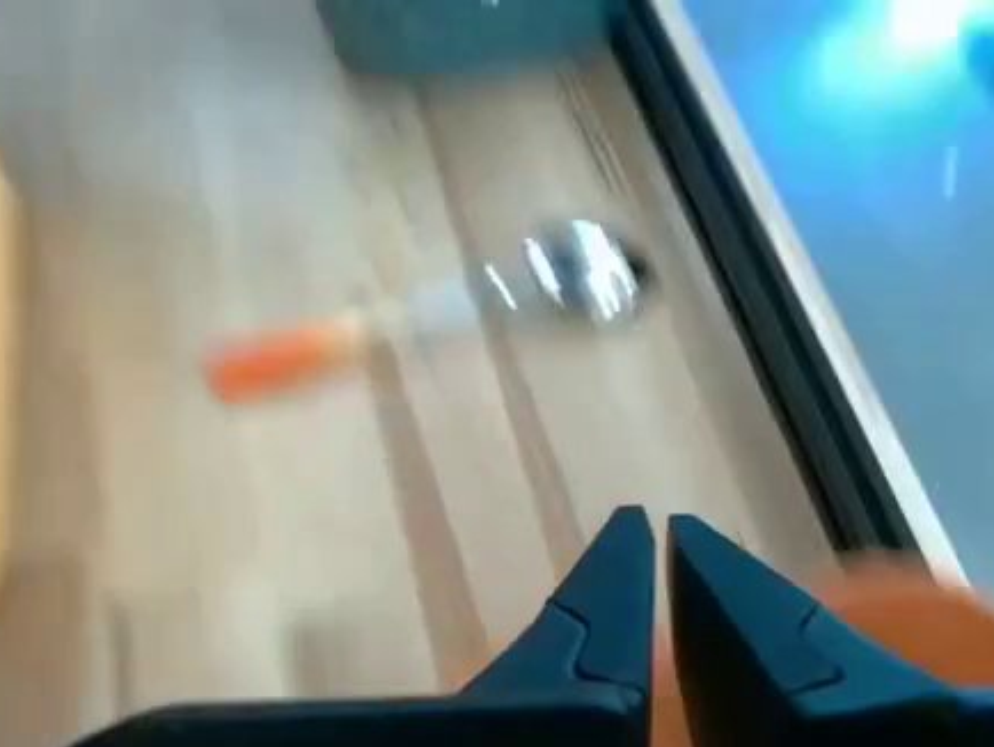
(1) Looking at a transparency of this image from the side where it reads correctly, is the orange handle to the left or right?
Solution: left
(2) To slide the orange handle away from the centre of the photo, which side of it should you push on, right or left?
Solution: right
